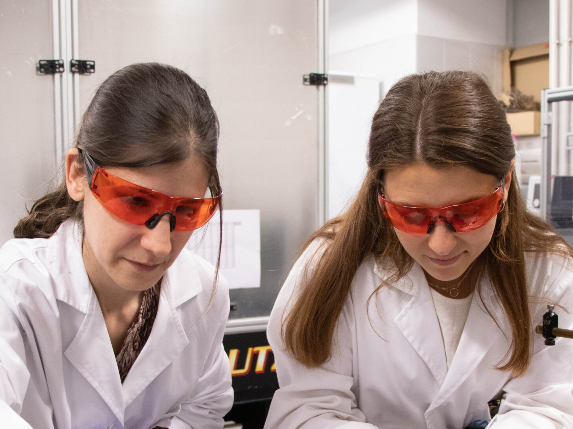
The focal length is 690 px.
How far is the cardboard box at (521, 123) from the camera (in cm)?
432.8
